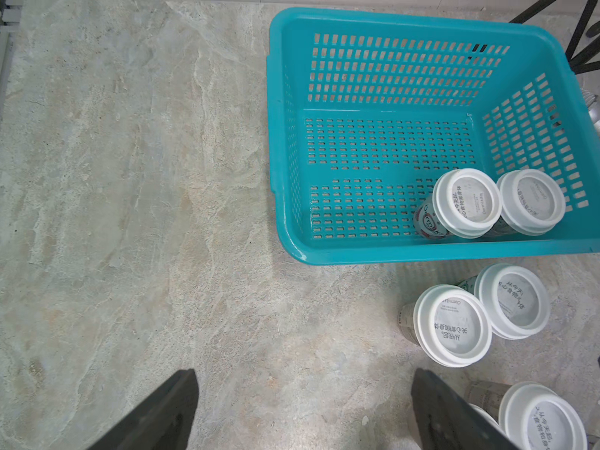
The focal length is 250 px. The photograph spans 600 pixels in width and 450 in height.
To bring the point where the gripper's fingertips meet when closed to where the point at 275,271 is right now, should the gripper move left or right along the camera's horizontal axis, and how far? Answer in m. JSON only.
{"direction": "left", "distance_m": 0.031}

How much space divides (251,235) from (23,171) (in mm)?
275

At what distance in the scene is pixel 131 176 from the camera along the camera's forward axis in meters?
0.317

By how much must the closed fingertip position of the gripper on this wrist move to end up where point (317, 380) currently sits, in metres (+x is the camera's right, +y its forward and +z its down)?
(0.016, 0.176, 0.106)

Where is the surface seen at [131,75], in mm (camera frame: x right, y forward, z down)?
(-228, 357, -190)

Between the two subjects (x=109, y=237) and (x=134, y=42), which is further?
(x=134, y=42)

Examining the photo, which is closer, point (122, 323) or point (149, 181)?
point (122, 323)

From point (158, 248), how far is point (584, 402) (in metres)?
0.537

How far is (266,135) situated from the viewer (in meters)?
0.349

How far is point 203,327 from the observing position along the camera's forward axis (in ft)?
0.907

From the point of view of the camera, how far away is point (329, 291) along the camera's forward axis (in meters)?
0.298

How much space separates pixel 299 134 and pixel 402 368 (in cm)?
30.3

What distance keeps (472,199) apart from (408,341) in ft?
0.535

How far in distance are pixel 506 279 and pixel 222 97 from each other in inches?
15.75

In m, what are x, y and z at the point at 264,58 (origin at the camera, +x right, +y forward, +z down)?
(-0.051, 0.385, -0.230)

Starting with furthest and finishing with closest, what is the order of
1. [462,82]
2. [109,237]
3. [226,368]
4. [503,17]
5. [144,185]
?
[503,17] → [462,82] → [144,185] → [109,237] → [226,368]

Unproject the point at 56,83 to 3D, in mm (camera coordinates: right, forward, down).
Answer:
(-316, 344, -173)

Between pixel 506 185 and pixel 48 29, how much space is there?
61.5cm

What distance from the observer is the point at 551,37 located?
0.297 metres

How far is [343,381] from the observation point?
271 mm

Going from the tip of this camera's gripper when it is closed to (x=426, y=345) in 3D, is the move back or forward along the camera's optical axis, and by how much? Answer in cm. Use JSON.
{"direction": "forward", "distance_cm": 13.0}

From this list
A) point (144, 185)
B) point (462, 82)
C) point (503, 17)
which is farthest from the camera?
point (503, 17)

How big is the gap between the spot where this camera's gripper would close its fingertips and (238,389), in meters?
0.212

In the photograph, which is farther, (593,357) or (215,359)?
(593,357)

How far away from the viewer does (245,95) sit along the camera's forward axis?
363 millimetres

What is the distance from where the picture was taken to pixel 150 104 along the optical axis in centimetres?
34.7

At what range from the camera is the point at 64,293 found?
0.275 meters
